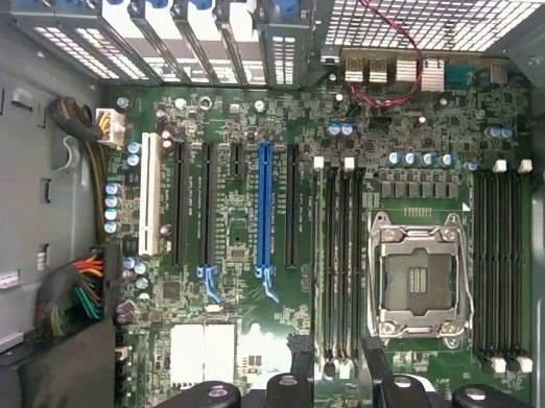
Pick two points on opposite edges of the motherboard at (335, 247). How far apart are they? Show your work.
Physical span ≈ 31.0 cm
Edges: (125, 257), (528, 238)
Span in pixels = √((528 - 125)² + (257 - 238)²) = 403 px
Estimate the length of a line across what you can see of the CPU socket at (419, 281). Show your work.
Physical span ≈ 8.4 cm
Edges: (418, 336), (421, 226)
Span in pixels = √((421 - 418)² + (336 - 226)²) = 110 px
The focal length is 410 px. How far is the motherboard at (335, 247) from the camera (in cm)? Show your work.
Distance from the camera = focal length × physical span / span in pixels = 410 × 31.0 / 403 = 31.5 cm
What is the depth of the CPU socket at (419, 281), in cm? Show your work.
Distance from the camera = focal length × physical span / span in pixels = 410 × 8.4 / 110 = 31.3 cm
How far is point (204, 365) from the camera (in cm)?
29.6
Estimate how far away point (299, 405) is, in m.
0.093
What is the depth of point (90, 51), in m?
0.244
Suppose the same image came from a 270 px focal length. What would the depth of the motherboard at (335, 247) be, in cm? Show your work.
Distance from the camera = focal length × physical span / span in pixels = 270 × 31.0 / 403 = 20.8 cm
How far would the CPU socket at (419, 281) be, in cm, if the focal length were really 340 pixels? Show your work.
Distance from the camera = focal length × physical span / span in pixels = 340 × 8.4 / 110 = 26.0 cm
